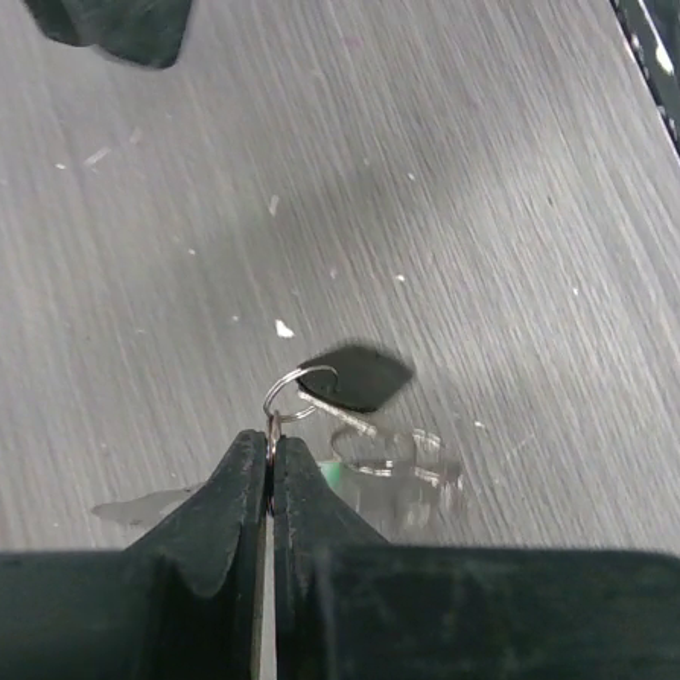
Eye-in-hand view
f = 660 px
How wide should I open the fingers to get around the black-tagged key at x=370, y=379 in millimeters?
about 42 mm

So how far away from us is the black-tagged key at x=370, y=379 in this picture in millimeters?
about 317 mm

